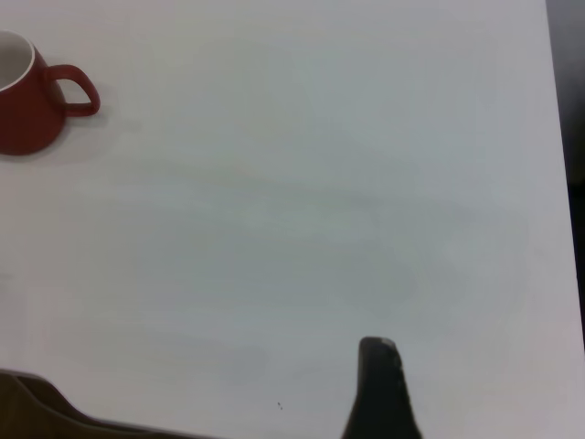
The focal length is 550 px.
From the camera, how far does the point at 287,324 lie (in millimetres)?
476

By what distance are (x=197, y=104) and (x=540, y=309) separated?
38.4 cm

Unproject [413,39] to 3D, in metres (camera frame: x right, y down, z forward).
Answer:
(0.143, -0.210, 0.636)

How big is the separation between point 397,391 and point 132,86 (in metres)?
0.551

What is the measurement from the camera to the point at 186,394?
0.447m

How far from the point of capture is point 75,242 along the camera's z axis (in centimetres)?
50.5

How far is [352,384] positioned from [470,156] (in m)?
0.262

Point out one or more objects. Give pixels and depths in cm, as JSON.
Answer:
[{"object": "red cup", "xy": [32, 96], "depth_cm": 48.9}]

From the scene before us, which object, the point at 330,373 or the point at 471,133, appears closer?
the point at 330,373

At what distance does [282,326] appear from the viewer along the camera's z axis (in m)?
0.475

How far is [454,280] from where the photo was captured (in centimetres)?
50.0

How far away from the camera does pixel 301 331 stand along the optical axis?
47.4 centimetres

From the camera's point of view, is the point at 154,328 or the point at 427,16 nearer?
the point at 154,328

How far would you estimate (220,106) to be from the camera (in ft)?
1.912

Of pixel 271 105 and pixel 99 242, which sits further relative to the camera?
pixel 271 105

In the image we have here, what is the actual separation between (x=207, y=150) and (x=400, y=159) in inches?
7.66

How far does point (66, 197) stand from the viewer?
1.726 ft

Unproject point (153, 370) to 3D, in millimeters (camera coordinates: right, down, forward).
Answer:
(-109, 119, 455)
